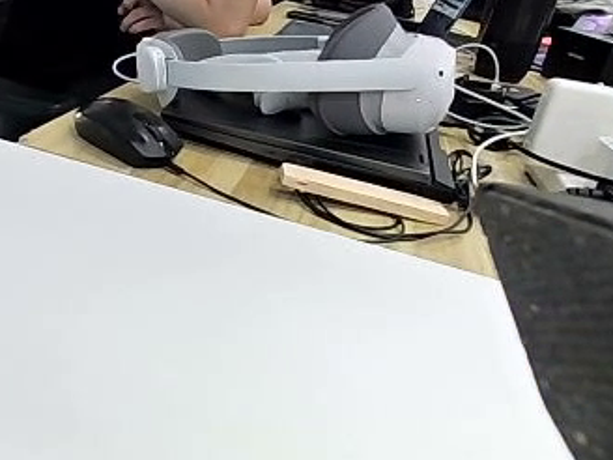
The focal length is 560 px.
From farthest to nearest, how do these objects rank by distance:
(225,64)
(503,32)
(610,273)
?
(503,32)
(225,64)
(610,273)

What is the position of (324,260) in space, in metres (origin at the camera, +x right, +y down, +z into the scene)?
(0.010, 0.019, 0.375)

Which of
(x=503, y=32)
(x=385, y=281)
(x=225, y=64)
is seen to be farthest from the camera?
(x=503, y=32)

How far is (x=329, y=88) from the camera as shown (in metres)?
0.484

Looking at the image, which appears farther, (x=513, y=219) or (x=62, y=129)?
(x=62, y=129)

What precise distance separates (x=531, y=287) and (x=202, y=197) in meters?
0.361

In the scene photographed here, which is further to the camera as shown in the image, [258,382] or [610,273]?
[258,382]

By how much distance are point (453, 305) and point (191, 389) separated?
0.574 ft

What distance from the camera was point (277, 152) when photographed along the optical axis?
0.498 meters

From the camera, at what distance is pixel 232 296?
0.321 metres

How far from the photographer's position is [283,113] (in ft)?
1.824

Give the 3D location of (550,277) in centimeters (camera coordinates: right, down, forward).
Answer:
(3.2, 0.6, 8.3)

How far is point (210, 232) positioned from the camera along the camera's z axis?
37.6 centimetres

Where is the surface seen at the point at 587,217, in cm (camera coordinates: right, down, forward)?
(3.4, -0.2, 7.7)

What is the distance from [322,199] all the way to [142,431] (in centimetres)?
27.1

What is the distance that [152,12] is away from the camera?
0.823 m

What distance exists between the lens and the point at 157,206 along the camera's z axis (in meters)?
0.393

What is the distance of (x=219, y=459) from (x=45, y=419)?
2.84 inches

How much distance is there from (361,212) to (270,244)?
10.7cm

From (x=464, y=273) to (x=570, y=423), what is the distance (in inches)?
12.82

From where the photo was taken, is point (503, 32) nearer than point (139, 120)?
No

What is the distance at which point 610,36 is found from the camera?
102.7cm

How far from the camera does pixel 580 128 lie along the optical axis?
0.500 m
